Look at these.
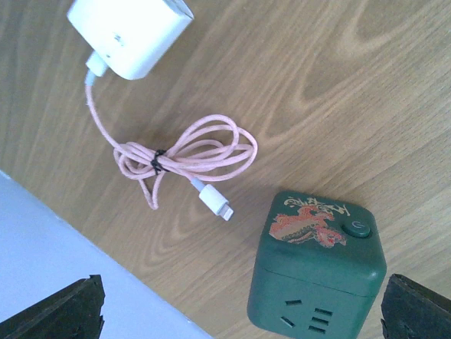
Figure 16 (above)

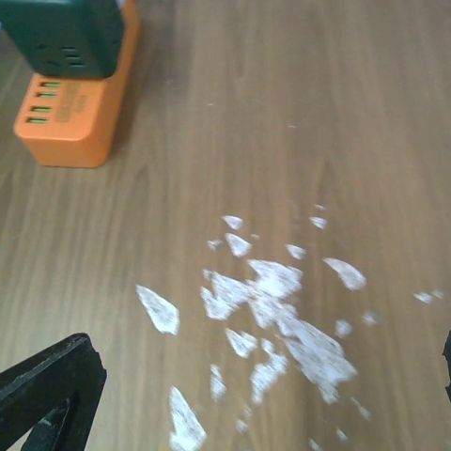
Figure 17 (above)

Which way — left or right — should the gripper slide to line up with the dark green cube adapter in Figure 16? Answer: right
